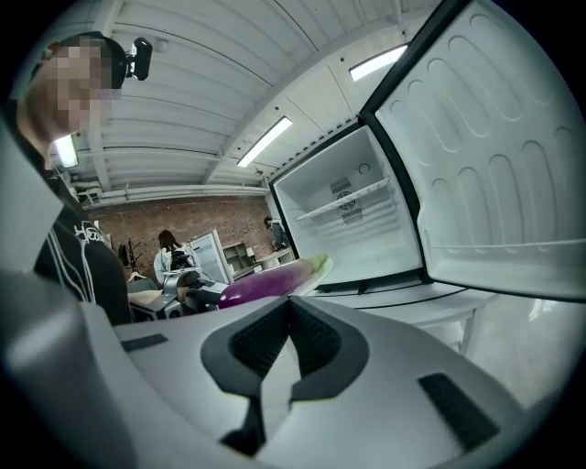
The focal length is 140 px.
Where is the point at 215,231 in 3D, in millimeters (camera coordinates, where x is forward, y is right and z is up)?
(1802, -1100, 5)

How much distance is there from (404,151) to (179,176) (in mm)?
3316

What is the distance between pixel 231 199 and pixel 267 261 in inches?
72.17

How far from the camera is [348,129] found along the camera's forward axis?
1.084 ft

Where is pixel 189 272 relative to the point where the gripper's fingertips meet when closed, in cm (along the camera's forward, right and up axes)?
(10.9, -18.5, -2.3)

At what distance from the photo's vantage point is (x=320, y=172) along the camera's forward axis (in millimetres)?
508

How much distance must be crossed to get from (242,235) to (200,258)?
1.577 meters

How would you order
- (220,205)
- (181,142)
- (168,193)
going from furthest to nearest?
(220,205) > (168,193) > (181,142)

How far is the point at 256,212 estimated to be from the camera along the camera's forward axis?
3879 mm

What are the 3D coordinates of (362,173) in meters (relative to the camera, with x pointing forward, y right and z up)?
(0.515, 0.284, 0.241)

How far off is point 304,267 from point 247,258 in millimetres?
3154

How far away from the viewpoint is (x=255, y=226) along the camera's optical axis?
3.685 meters

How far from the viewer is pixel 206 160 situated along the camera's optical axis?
2.204 m

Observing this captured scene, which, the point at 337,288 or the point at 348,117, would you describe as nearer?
the point at 337,288

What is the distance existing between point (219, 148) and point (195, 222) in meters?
1.505

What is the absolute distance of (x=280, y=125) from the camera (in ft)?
5.427

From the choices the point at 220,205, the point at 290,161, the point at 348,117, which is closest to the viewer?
the point at 348,117

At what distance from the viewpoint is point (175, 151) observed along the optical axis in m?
1.540

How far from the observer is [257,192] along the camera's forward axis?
150.36 inches

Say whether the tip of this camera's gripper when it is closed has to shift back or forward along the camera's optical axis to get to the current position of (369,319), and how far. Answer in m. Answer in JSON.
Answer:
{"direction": "back", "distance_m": 0.039}

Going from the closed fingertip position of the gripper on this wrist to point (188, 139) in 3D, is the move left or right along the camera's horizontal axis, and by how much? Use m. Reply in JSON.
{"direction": "left", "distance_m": 1.574}

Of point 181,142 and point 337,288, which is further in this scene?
point 181,142

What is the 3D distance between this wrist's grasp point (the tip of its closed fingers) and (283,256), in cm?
356.6

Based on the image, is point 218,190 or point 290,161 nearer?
point 218,190

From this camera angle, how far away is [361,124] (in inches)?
12.06

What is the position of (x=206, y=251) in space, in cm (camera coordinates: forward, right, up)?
(173.8, -121.7, -27.7)

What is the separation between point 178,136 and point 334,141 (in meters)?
2.325
